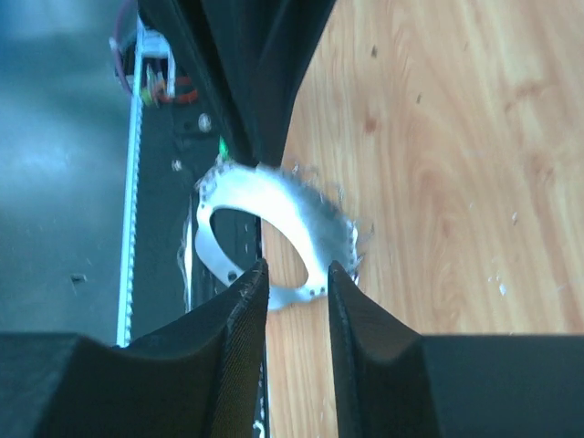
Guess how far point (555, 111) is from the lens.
It's 14.8 in away.
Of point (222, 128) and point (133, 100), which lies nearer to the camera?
Point (222, 128) is closest.
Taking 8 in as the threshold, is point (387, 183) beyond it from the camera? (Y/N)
Y
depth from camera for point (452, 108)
It's 15.3 in away.
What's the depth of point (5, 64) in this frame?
That's 18.2 in.
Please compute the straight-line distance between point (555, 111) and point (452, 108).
That's roughly 4.0 in.
